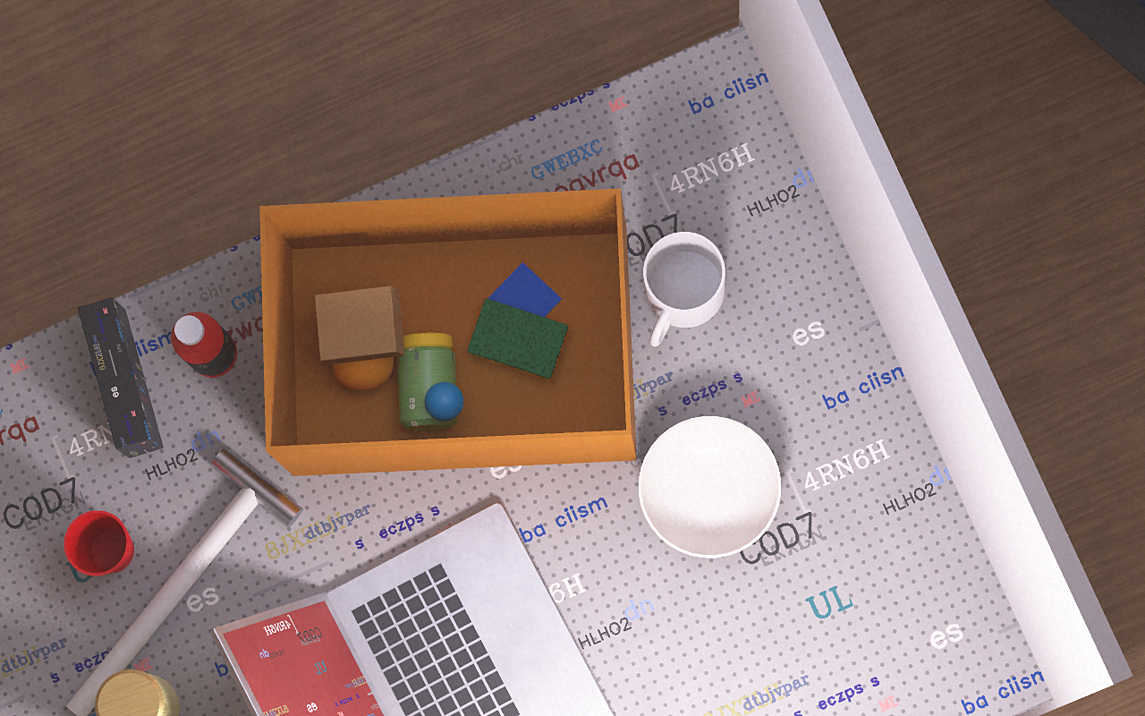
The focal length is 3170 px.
**Looking at this photo, what's the depth of the ball at pixel (444, 401)? Reply in plain English.**
About 3.41 metres from the camera.

**What's the camera depth reading for the tile at pixel (526, 293)? Reply in plain English.**
3.52 metres from the camera.

**What's the length of the vector from the ball at pixel (444, 401) to the tile at pixel (526, 293)? Reply in plain English.**
roughly 0.19 metres

